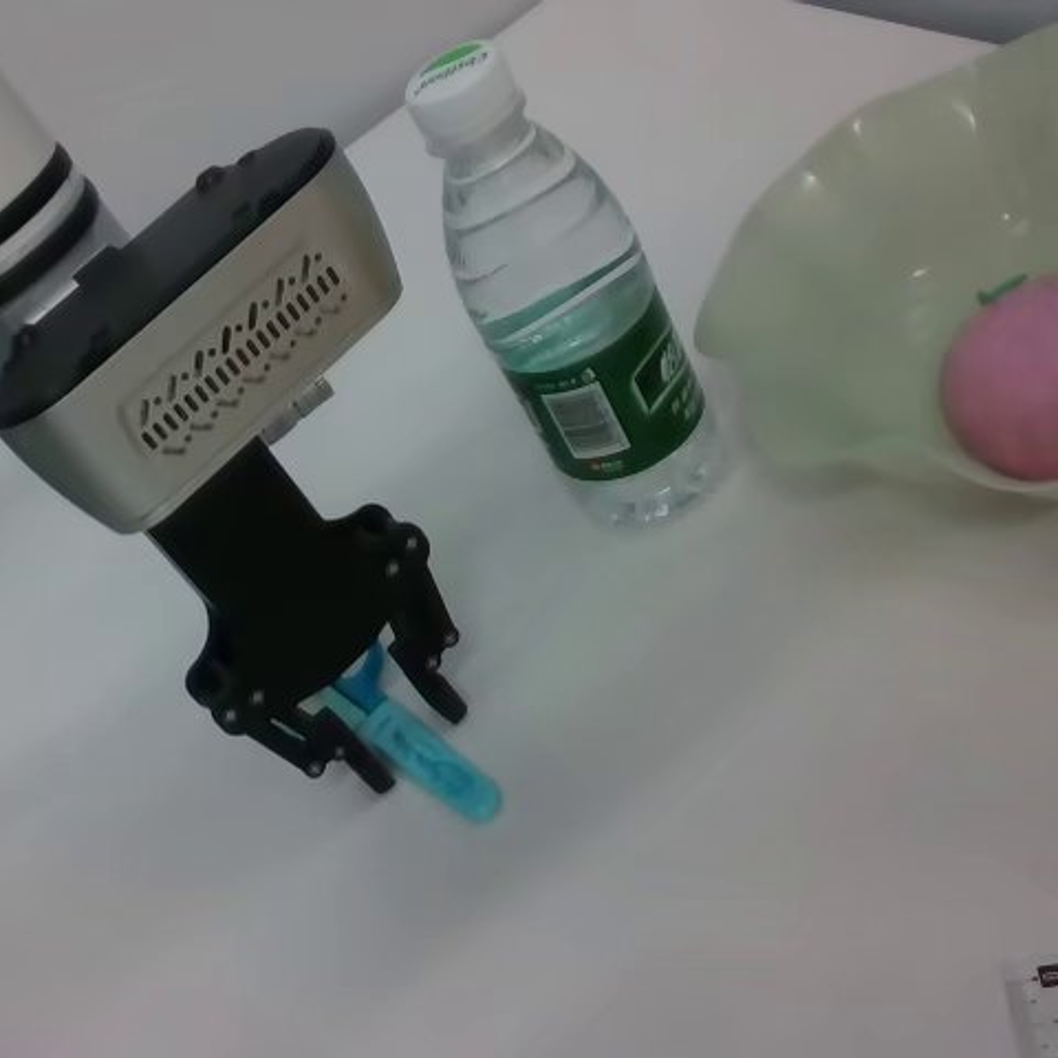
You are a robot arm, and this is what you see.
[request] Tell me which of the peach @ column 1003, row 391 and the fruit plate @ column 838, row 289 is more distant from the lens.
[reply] The fruit plate
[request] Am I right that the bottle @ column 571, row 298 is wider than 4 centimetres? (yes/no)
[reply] Yes
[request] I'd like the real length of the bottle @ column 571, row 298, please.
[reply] 17.8 centimetres
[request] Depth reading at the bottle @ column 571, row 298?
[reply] 42.5 centimetres
